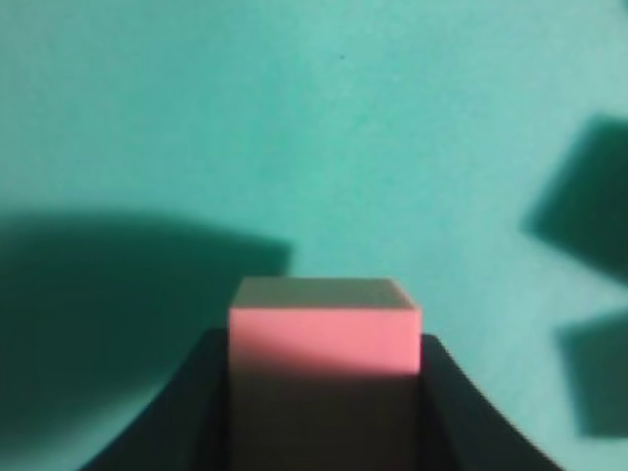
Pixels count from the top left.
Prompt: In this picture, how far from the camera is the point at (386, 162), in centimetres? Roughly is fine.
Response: 15 centimetres

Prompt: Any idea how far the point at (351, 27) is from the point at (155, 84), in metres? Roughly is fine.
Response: 0.04 metres

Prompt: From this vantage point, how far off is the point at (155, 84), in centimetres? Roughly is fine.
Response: 14 centimetres

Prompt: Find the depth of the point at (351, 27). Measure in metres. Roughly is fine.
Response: 0.14 metres

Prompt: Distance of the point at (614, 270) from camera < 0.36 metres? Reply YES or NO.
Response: YES

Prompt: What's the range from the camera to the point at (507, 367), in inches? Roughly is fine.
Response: 6 inches

